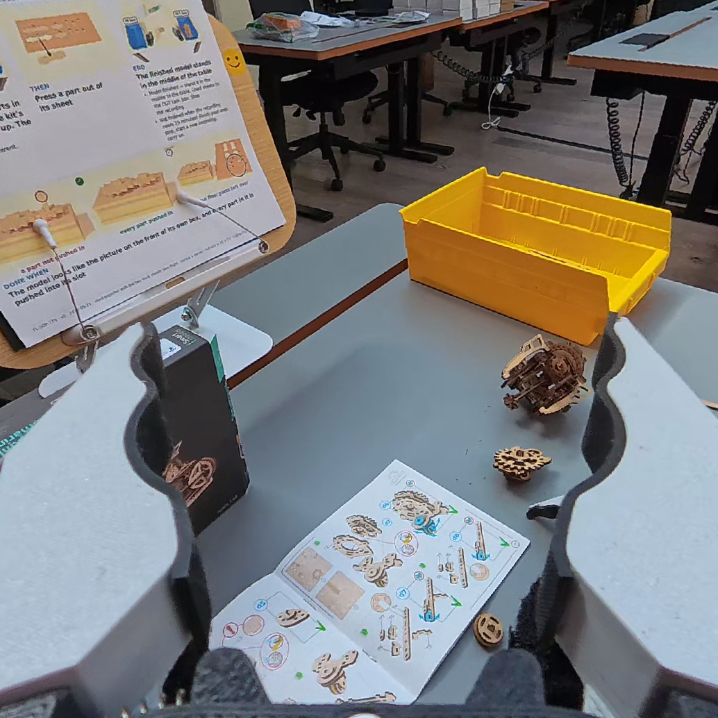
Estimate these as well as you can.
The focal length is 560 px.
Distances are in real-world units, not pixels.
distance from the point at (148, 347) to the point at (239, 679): 78 millimeters
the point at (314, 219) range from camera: 2792 millimeters
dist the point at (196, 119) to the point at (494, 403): 403 millimeters
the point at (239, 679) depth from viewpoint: 59 millimeters
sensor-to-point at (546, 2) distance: 3612 millimeters
